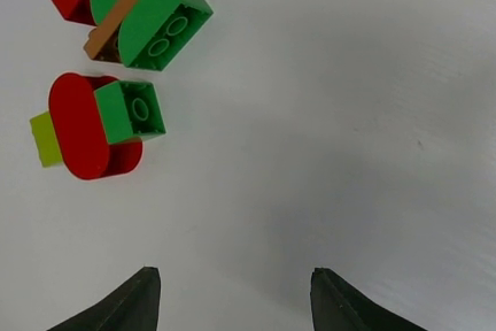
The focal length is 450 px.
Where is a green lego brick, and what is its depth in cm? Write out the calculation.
Location: (128, 104)
Edges: (101, 118), (157, 102)
Apparent size = √((157 - 101)² + (118 - 102)²) = 58 px
Real size ≈ 3.5 cm
Depth = focal length × real size / apparent size = 450 × 3.5 / 58 = 27.2 cm
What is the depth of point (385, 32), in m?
0.21
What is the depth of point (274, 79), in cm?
23.7
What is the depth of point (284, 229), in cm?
25.1
